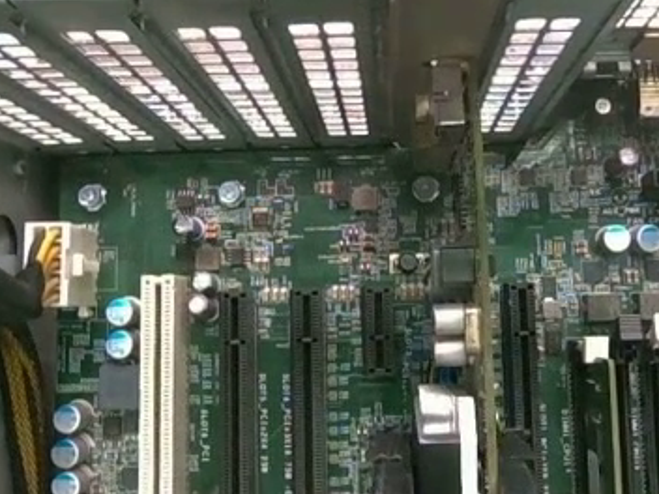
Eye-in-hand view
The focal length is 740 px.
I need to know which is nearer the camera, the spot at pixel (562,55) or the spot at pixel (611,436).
the spot at pixel (562,55)

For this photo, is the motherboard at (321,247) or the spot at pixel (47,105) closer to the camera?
the spot at pixel (47,105)

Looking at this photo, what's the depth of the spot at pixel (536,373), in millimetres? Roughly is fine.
208 mm

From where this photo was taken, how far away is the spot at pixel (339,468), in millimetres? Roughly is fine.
215 mm

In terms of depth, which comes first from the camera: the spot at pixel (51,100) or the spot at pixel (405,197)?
the spot at pixel (51,100)

